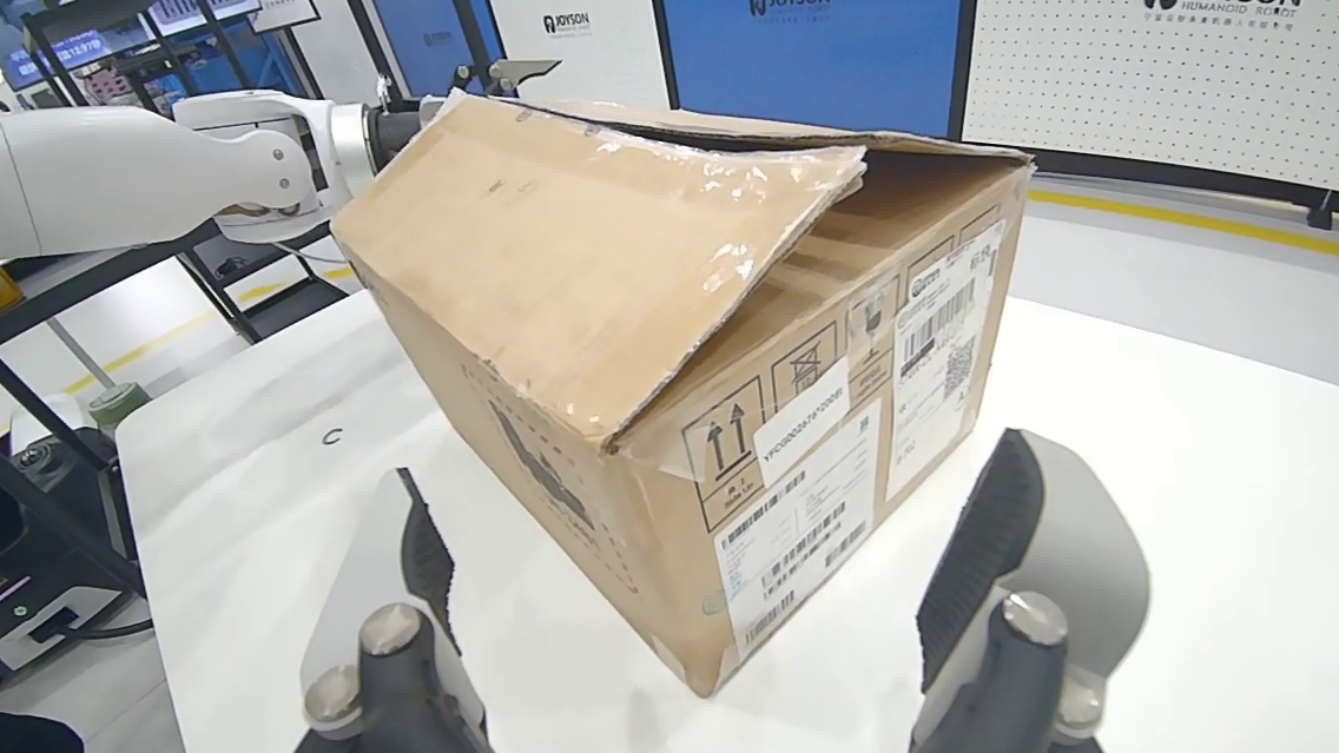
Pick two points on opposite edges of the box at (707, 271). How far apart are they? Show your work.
True size ~ 26.8 cm
Opposite edges: (545, 109), (917, 482)
Size in the image = sqrt((917 - 545)**2 + (482 - 109)**2) = 527 px
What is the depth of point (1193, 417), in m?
0.33
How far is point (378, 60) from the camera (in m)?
1.00
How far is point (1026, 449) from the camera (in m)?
0.09
